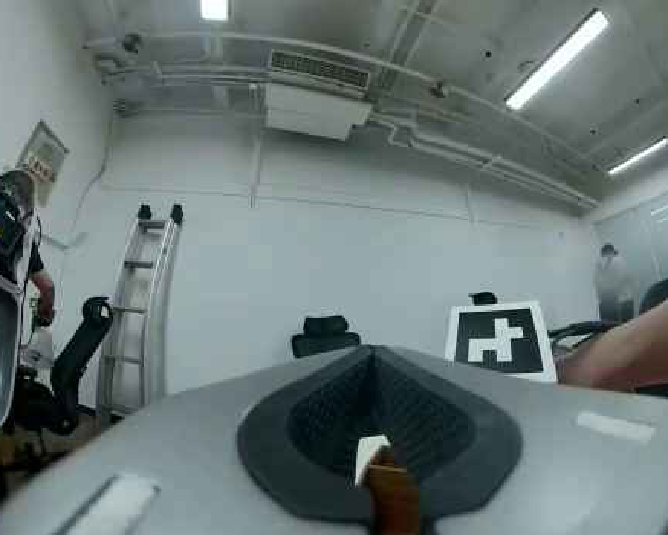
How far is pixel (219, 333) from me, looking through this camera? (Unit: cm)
I'd estimate 333.3 cm.
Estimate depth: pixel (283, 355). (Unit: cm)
It's roughly 343.1 cm from the lens.
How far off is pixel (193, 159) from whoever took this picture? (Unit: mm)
The depth is 3791 mm.
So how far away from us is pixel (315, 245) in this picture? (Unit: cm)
Somewhere near 389.7 cm.
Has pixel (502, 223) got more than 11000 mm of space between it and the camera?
no
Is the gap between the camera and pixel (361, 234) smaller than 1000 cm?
yes
